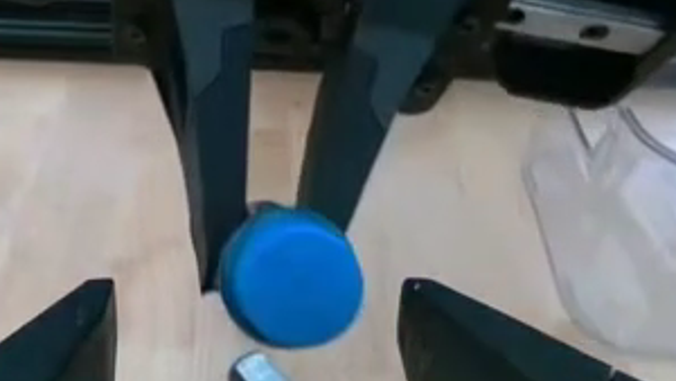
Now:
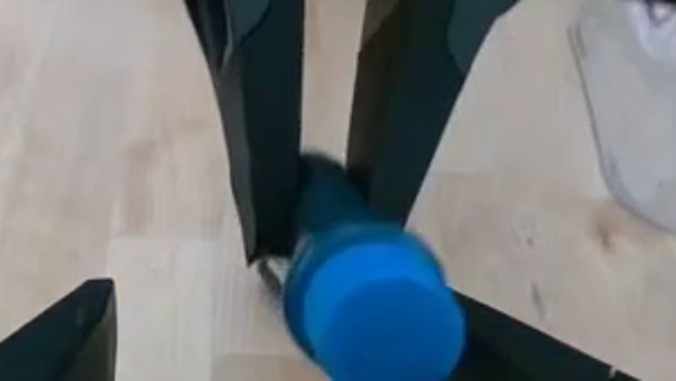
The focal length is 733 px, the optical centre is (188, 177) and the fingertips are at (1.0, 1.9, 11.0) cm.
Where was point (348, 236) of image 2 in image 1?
[265, 218]
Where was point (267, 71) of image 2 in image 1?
[217, 120]
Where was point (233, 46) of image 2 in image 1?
[191, 105]
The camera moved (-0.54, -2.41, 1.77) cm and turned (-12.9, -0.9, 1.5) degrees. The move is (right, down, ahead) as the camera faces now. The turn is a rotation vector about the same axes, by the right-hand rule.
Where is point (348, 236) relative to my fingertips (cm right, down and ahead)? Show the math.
Match in image 1: (265, 218)
Lens distortion: small
Without the rotation = (265, 218) rotated by (12.9, 0.9, -1.5) degrees = (277, 49)
Shift in y = 49 - 236 = -187 px
Pixels from centre = 49 - 177 = -128 px
Depth = (focal length × move down - pixels from centre × move ahead) / shift = (733 × (-2.41) - (-128) × 1.77) / (-187) = (-1766.53 - (-226.56)) / (-187) = -1539.97 / (-187) = 8.2 cm
Right of the camera = (x - centre x) × depth / focal length = (348 - 188) × 8.2 / 733 = 1.8 cm
Down from the camera = (y - centre y) × depth / focal length = (236 - 177) × 8.2 / 733 = 0.7 cm
From the fingertips = (right, down, depth) - fingertips = (1.8, 0.7, 8.2) - (1.0, 1.9, 11.0) = (0.8, -1.2, -2.8) cm
Between the fingers? no
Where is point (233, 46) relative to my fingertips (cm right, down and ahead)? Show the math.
Match in image 1: (191, 105)
Lens distortion: small
Without the rotation = (191, 105) rotated by (12.9, 0.9, -1.5) degrees = (199, -69)
Shift in y = -69 - 46 = -115 px
Pixels from centre = -69 - 177 = -246 px
Depth = (focal length × move down - pixels from centre × move ahead) / shift = (733 × (-2.41) - (-246) × 1.77) / (-115) = (-1766.53 - (-435.42)) / (-115) = -1331.11 / (-115) = 11.6 cm
Right of the camera = (x - centre x) × depth / focal length = (233 - 188) × 11.6 / 733 = 0.7 cm
Down from the camera = (y - centre y) × depth / focal length = (46 - 177) × 11.6 / 733 = -2.1 cm
From the fingertips = (right, down, depth) - fingertips = (0.7, -2.1, 11.6) - (1.0, 1.9, 11.0) = (-0.3, -4.0, 0.6) cm
Between the fingers? no
